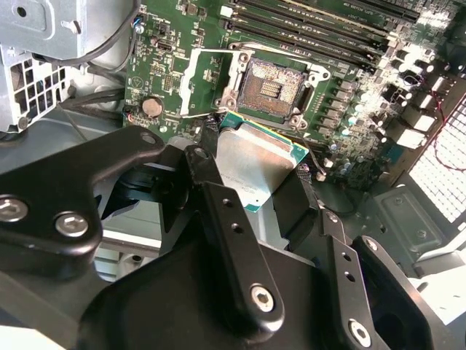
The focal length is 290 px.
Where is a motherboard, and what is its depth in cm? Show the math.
Pixel: (328, 73)
Endpoints: (125, 94), (429, 94)
Size in the image = 429 − 125 = 304 px
Physical size ≈ 30.4 cm
Distance from the camera = focal length × physical size / size in the image = 290 × 30.4 / 304 = 29.0 cm
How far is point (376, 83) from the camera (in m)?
0.287
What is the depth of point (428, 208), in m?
0.267
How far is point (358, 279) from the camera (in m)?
0.086
